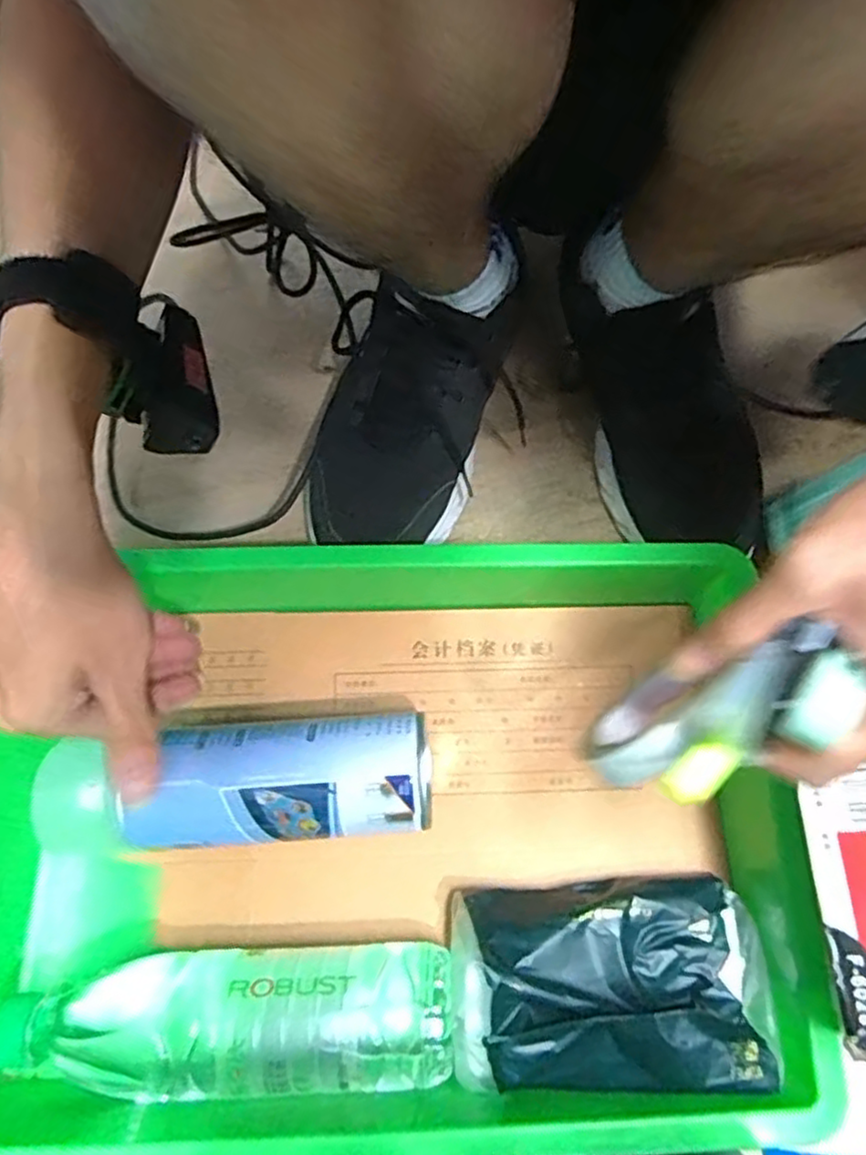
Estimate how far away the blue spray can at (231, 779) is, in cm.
37.8
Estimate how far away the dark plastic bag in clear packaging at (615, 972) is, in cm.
35.3
